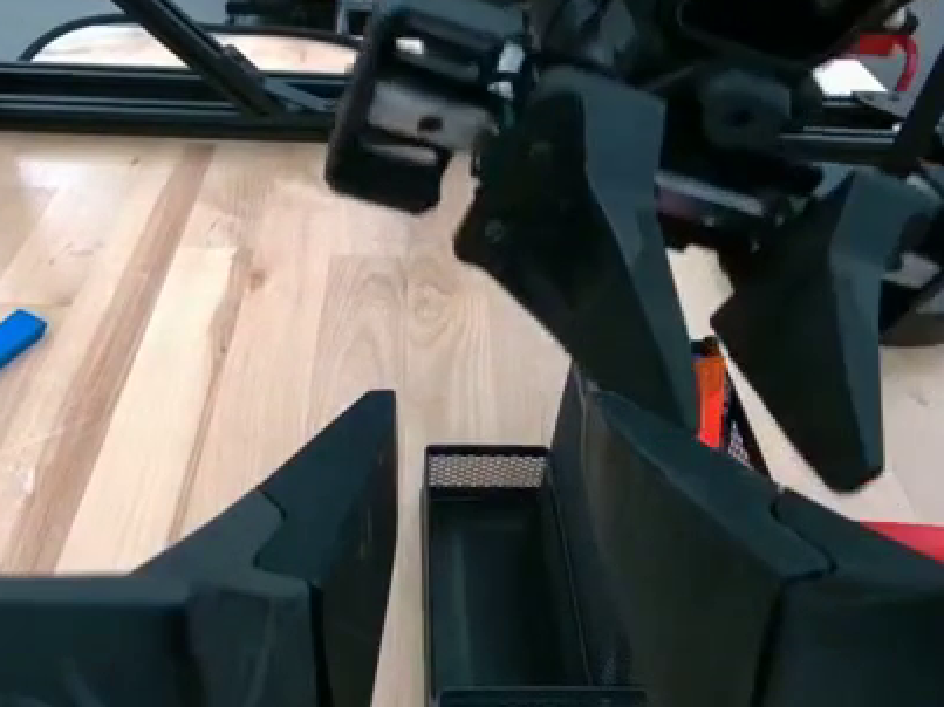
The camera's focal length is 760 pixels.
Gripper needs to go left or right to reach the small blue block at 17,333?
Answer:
Left
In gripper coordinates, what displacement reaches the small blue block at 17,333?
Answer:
21.7 cm left, 10.3 cm down, 26.2 cm forward
